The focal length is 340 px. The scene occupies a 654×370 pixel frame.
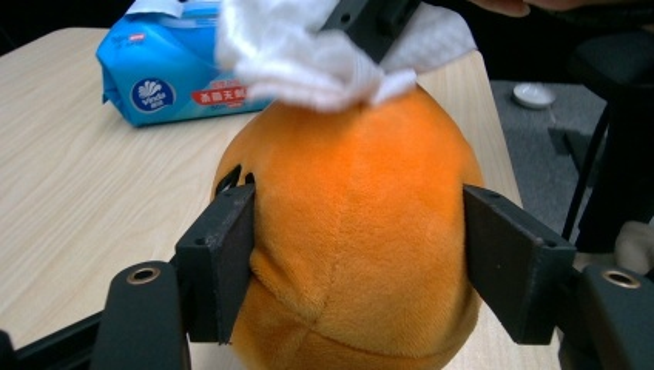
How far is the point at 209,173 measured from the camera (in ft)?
0.846

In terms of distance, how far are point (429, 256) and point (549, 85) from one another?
1818mm

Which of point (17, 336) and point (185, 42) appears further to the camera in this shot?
point (185, 42)

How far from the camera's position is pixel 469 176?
0.317ft

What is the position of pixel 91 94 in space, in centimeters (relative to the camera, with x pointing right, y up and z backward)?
(-24.8, 9.6, -35.0)

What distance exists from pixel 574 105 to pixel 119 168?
1716mm

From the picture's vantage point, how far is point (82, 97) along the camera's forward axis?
13.69 inches

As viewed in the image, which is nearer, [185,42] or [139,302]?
[139,302]

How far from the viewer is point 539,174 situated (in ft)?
3.751

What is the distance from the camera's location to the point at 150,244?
21.3 cm

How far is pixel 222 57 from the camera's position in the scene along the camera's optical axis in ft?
0.308

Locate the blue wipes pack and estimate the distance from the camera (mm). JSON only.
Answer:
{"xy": [165, 73], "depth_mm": 272}

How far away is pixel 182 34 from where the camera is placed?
0.271 meters

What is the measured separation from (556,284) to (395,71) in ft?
0.230

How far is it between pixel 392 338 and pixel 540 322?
3.1 cm

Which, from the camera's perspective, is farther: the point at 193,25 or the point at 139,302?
the point at 193,25

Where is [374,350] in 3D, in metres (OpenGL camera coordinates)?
(0.011, -0.037, -0.075)

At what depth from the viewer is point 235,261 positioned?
7.4 cm
